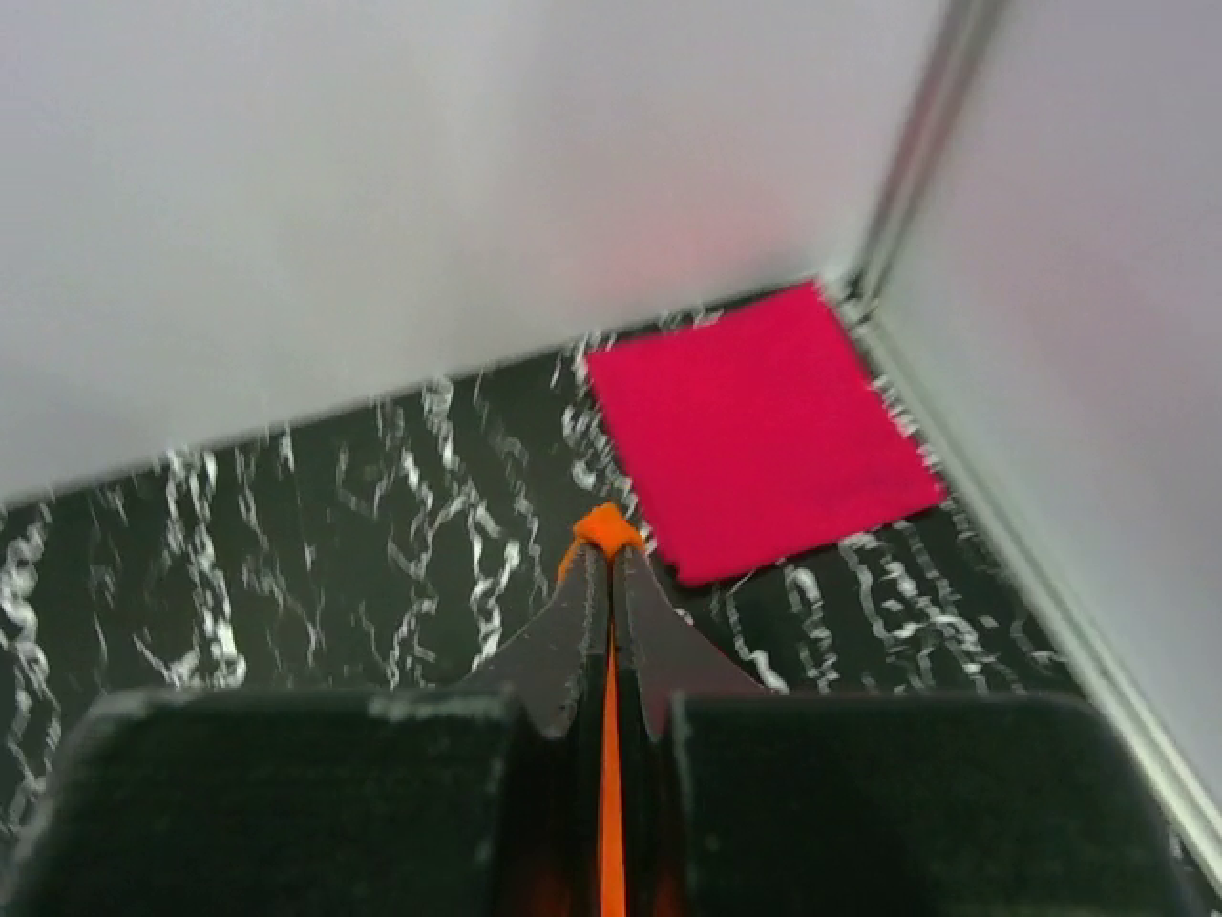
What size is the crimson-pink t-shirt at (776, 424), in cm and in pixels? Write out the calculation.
Physical span ≈ 22.6 cm
Opposite edges: (628, 477), (877, 389)
Span in the image = √((877 - 628)² + (477 - 389)²) = 264 px
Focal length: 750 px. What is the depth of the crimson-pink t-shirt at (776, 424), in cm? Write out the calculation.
Depth = focal length · physical span / span in the image = 750 · 22.6 / 264 = 64.2 cm
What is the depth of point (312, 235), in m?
0.497
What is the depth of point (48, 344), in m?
0.497
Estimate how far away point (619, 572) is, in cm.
12.7
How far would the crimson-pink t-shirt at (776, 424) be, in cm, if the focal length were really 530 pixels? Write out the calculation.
Depth = focal length · physical span / span in the image = 530 · 22.6 / 264 = 45.4 cm
